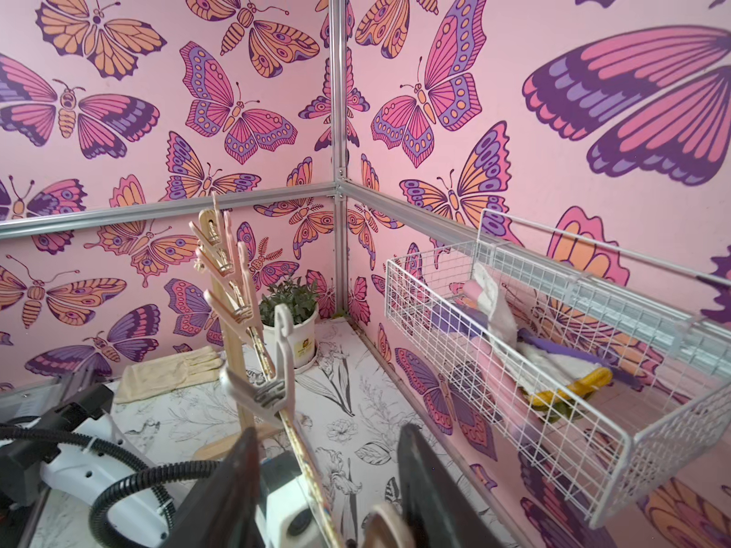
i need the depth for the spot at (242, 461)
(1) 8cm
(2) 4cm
(1) 8cm

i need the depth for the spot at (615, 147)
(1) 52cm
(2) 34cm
(2) 34cm

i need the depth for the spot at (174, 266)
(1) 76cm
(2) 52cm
(1) 76cm

